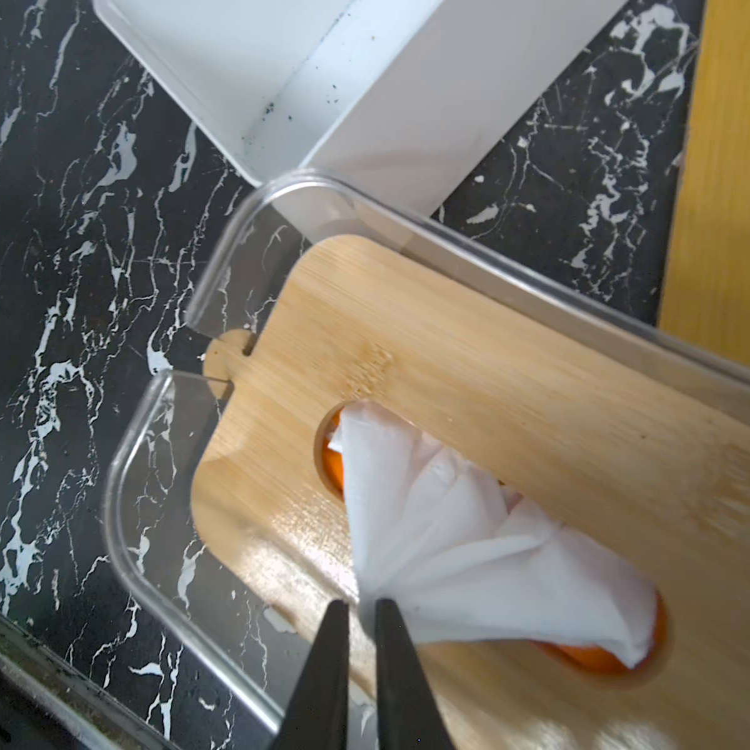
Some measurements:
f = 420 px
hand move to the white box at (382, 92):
0.5 cm right, then 10.4 cm up, then 8.7 cm forward
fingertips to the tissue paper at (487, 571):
3.1 cm
